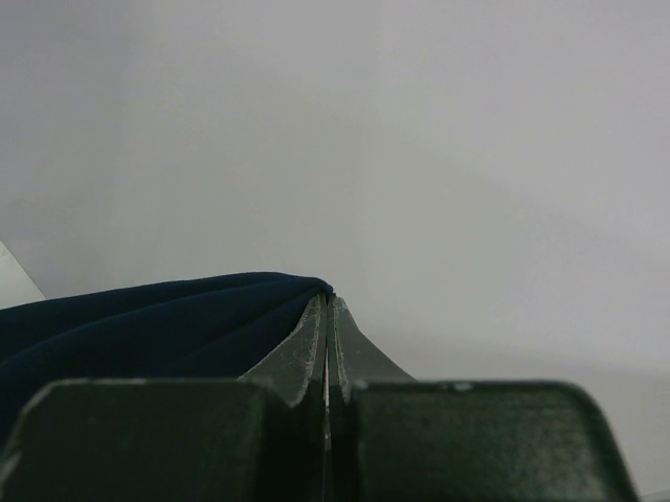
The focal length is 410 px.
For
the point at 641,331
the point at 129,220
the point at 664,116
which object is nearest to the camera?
the point at 664,116

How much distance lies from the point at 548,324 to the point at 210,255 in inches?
15.84

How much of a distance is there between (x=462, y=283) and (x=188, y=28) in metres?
0.400

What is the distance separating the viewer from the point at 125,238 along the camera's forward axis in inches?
20.32

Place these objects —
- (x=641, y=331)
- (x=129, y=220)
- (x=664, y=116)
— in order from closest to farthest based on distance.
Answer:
(x=664, y=116), (x=641, y=331), (x=129, y=220)

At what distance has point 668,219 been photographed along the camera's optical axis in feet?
1.329

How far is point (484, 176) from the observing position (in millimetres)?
419

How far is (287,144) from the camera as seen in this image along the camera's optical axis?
0.442m

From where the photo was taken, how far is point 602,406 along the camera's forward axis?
47.3cm

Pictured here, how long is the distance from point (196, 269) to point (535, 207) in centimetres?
39.7

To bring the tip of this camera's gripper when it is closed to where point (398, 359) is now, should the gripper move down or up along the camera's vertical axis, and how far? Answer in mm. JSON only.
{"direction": "down", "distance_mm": 111}

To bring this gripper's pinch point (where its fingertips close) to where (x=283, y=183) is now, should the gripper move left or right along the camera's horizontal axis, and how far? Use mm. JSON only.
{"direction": "left", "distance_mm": 54}

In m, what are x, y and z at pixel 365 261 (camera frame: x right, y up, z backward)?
(0.037, -0.012, -0.471)

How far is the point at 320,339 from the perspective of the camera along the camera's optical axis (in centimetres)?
10.5

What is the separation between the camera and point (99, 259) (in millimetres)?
533

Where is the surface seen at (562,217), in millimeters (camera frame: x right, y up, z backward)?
(237, 36, -419)

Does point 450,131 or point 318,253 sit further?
point 318,253

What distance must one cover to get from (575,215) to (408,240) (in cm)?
17.1

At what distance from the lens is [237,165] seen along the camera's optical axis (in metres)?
0.459

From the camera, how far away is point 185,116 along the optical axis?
1.480 ft

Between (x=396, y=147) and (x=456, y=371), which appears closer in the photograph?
(x=396, y=147)

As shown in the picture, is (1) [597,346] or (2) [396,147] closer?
(2) [396,147]

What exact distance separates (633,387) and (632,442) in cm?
7.3

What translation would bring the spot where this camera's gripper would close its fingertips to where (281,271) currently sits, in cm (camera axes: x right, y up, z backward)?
(-6.1, -0.3, -34.2)

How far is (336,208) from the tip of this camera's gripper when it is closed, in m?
0.315

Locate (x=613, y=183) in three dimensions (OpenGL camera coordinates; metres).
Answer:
(0.279, 0.068, -0.402)

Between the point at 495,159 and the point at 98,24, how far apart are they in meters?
0.444
